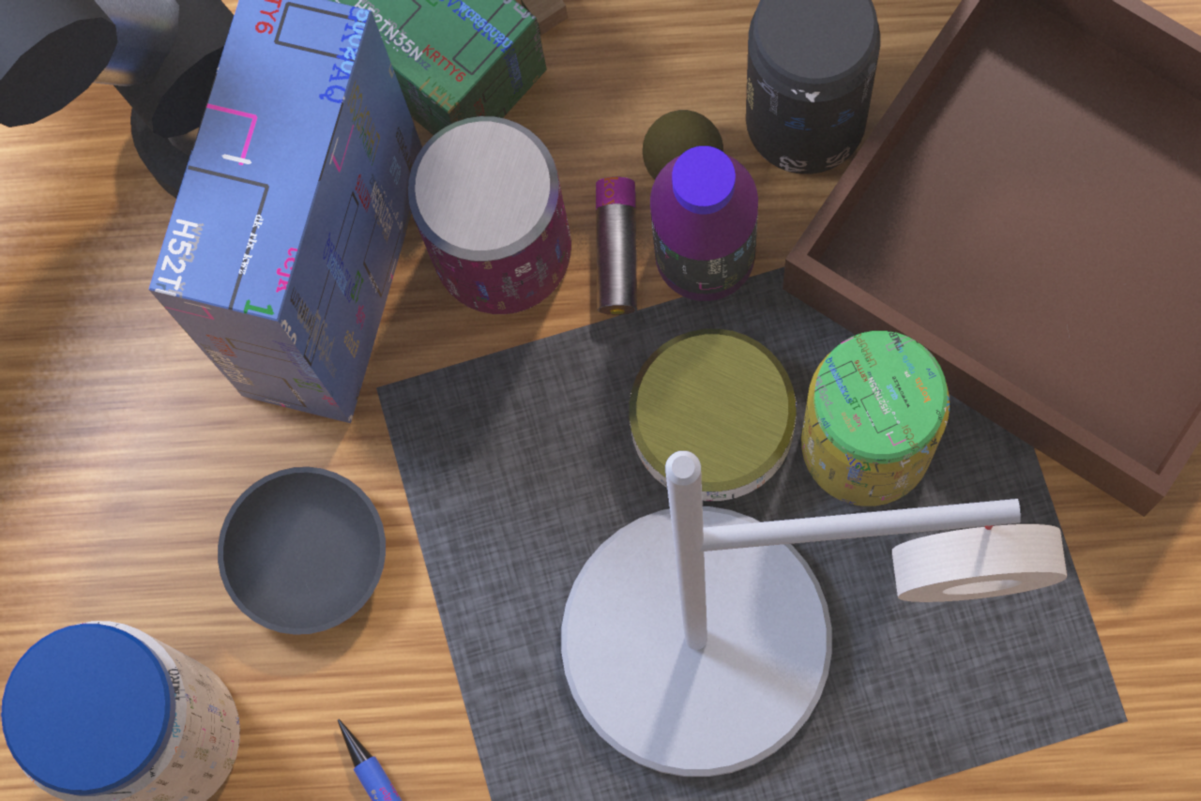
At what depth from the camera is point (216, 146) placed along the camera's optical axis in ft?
3.481

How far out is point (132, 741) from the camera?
106.6cm

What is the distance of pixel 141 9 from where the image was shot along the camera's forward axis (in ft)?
3.558

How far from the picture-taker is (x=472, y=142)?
116.4 cm

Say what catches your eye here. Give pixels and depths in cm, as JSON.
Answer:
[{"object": "can", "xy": [491, 214], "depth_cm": 115.5}, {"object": "battery", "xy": [615, 246], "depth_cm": 124.1}]

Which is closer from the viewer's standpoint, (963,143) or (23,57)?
(23,57)

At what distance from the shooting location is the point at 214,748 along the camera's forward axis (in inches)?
45.42

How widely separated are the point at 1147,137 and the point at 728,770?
40.1cm

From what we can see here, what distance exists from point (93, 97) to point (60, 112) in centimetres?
2.0

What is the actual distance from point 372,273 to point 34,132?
22.4cm

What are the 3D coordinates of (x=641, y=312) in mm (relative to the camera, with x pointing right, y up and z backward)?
(22, 46, -1254)

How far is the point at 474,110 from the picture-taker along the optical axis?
4.045 feet

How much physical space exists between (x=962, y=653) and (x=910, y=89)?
0.946 ft

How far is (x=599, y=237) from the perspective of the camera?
4.091ft

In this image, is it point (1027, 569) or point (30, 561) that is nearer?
point (1027, 569)

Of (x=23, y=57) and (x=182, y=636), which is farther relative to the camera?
(x=182, y=636)

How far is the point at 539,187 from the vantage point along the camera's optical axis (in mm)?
1157

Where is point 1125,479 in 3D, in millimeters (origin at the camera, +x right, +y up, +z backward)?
(260, -39, -1177)
